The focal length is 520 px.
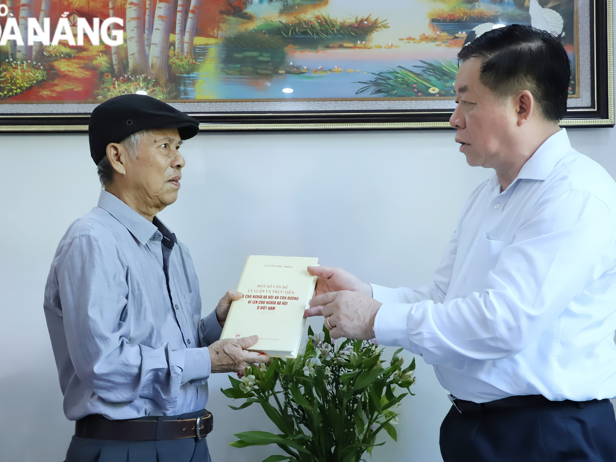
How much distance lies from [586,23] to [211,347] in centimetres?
185

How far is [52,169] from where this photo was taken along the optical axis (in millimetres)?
2154

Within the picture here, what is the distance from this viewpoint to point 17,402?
2106mm

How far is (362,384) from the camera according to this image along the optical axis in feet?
5.16

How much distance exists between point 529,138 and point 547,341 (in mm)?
482

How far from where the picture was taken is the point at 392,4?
6.78ft

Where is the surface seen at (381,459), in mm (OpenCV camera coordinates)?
(283, 881, 2003)

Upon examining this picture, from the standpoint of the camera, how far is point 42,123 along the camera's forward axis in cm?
212

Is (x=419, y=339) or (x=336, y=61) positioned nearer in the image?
(x=419, y=339)

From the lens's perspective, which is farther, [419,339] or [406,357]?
[406,357]

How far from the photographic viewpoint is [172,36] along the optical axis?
6.93 feet

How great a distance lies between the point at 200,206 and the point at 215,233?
128mm

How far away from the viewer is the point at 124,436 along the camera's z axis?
1.23m

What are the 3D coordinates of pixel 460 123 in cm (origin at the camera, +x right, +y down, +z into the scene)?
(39, -28, 134)

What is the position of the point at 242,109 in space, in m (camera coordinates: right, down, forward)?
(-0.26, -0.49, 2.08)

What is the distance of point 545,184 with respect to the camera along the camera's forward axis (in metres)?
1.18

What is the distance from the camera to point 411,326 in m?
1.15

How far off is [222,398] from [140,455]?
2.72 ft

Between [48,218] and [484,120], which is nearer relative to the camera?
[484,120]

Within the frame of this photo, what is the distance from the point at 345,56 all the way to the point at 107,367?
58.3 inches

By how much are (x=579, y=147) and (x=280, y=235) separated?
4.01 feet
